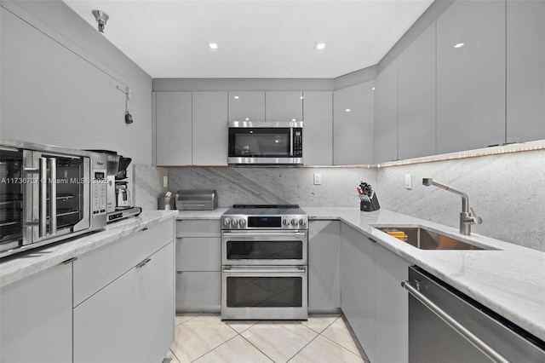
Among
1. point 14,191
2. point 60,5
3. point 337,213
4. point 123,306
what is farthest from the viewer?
point 337,213

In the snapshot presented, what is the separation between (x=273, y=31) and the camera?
1.69 metres

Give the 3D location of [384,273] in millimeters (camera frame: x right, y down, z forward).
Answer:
(610, 499, 1277)

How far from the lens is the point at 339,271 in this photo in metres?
2.11

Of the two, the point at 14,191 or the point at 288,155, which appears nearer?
the point at 14,191

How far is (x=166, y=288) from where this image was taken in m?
1.56

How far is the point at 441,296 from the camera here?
0.83 meters

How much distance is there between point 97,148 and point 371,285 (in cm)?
209

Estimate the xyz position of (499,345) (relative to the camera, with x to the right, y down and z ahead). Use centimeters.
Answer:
(60, 43, 62)

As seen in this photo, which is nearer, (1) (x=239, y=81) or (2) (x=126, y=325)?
(2) (x=126, y=325)

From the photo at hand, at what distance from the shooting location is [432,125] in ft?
4.50

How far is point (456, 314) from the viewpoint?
0.76 meters

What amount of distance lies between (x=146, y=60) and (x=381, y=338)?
8.95 ft

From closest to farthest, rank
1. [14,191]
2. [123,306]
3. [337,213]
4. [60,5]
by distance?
[14,191] < [123,306] < [60,5] < [337,213]

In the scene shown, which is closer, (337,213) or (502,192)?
(502,192)

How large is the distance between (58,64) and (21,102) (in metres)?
0.36

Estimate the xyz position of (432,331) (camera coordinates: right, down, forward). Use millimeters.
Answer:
(602, 563, 883)

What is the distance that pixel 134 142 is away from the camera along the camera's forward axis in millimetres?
2158

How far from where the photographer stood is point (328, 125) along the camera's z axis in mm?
2418

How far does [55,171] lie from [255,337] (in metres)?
1.75

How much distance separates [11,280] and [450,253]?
1.49 meters

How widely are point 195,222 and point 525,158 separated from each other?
2216 mm

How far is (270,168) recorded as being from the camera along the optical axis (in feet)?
8.89
